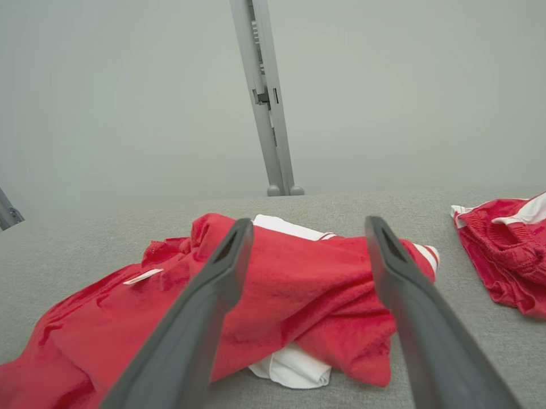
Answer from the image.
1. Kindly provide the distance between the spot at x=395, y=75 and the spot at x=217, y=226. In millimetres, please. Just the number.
564
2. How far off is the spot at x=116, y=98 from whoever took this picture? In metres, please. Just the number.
0.783
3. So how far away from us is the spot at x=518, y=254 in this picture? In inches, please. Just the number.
8.5
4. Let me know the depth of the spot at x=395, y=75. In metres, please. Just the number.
0.591
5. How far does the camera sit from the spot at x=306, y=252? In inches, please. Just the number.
8.9
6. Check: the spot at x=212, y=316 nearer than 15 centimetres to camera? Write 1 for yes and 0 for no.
1
